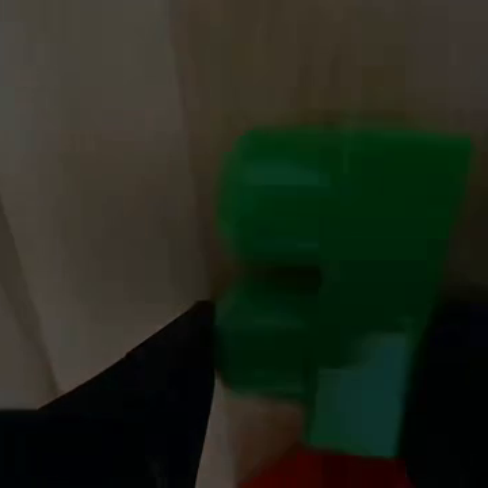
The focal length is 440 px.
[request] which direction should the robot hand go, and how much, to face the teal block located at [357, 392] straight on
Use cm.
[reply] 1.0 cm right, then 0.1 cm down.
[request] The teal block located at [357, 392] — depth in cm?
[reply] 8.6 cm.
